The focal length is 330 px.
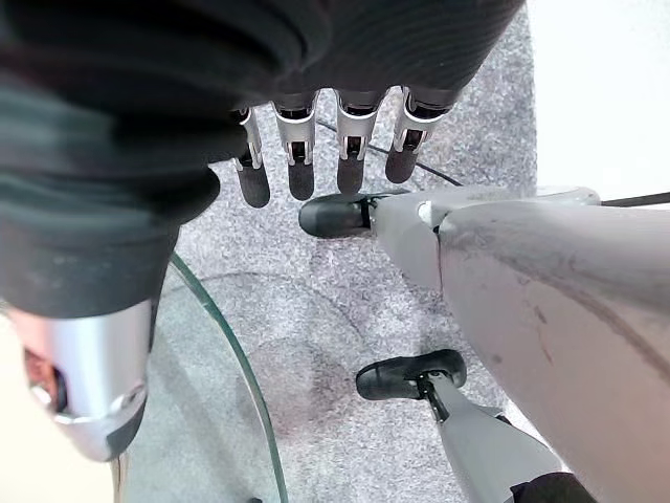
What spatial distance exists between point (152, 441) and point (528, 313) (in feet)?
2.564

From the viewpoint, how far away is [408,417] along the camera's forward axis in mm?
653

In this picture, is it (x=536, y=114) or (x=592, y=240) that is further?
(x=536, y=114)

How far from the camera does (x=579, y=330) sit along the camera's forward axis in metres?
0.088

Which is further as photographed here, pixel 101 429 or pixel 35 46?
pixel 101 429

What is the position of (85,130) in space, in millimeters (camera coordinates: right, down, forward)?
(-26, -15, 37)

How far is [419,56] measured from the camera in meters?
0.063

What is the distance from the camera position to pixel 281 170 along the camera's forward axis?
0.560m

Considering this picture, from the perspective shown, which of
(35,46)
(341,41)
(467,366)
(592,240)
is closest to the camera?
(35,46)

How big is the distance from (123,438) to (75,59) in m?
0.069

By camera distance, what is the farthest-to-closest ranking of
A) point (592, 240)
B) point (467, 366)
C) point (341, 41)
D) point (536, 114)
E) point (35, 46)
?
1. point (467, 366)
2. point (536, 114)
3. point (592, 240)
4. point (341, 41)
5. point (35, 46)

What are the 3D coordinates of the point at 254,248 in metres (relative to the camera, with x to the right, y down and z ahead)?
(-0.115, -0.034, 0.588)

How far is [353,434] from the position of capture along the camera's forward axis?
2.177 ft

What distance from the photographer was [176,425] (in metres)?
0.670

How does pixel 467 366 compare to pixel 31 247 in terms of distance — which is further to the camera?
pixel 467 366

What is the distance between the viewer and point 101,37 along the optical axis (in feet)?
0.110

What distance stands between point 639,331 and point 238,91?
0.093m

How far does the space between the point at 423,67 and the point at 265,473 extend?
2.574 feet

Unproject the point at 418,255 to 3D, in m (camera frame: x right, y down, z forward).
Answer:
(0.071, -0.009, 0.240)

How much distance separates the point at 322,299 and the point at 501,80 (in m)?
0.469

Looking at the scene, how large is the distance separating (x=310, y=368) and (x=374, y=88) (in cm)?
60.8

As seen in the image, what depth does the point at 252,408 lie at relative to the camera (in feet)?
2.153

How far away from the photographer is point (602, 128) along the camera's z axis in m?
0.554
